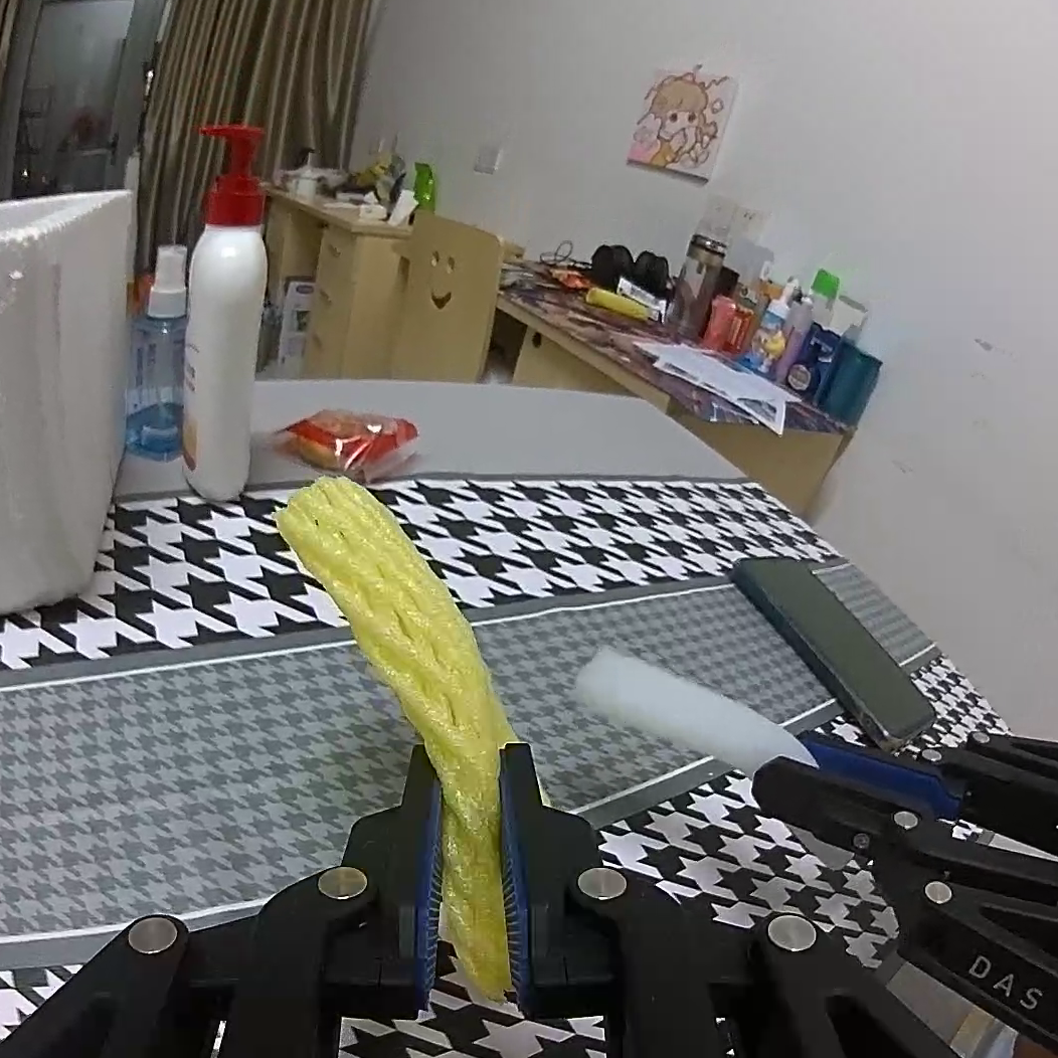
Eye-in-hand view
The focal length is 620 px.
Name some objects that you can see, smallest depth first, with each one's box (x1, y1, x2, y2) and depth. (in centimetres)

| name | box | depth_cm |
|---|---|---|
| white pump bottle | [182, 125, 268, 501] | 23.6 |
| dark green smartphone | [733, 558, 936, 751] | 30.0 |
| blue spray bottle | [126, 245, 187, 461] | 31.7 |
| red snack package | [277, 409, 418, 484] | 34.8 |
| white paper sheet | [636, 341, 798, 434] | 82.4 |
| wooden chair | [390, 211, 504, 382] | 105.4 |
| cartoon picture | [628, 64, 736, 181] | 111.5 |
| black headphones | [587, 244, 672, 298] | 115.8 |

